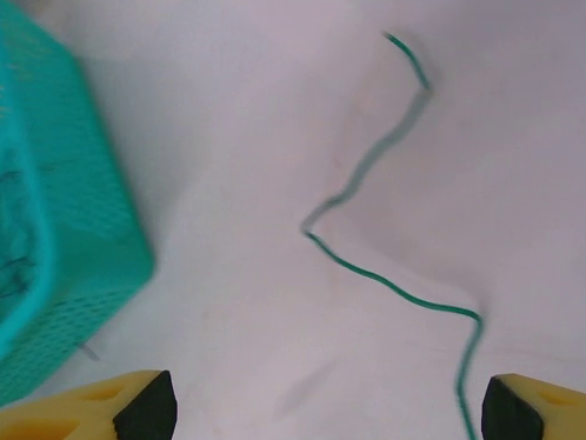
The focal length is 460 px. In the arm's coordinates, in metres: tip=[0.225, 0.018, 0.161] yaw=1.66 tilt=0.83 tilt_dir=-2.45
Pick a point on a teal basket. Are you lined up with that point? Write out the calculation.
Teal basket: at (48, 252)
Spot straight below the gripper: (492, 351)
Error right in the picture ≈ -0.202 m
Error up in the picture ≈ 0.047 m
Picture right, in the arm's axes = (cos(yaw), sin(yaw)) = (cos(1.66), sin(1.66)) = (-0.089, 0.996)
Picture up, in the arm's axes = (-sin(yaw), cos(yaw)) = (-0.996, -0.089)
Move = error right × picture right + error up × picture up = -0.202 × (-0.089, 0.996) + 0.047 × (-0.996, -0.089) = (-0.029, -0.205) m
Goal = tip + move = (0.225, 0.018) + (-0.029, -0.205) = (0.196, -0.187) m
Length of the move = √((-0.029)² + (-0.205)²) = 0.207 m
Lined up (within 0.02 m)? 0.207 ≥ 0.02, so no
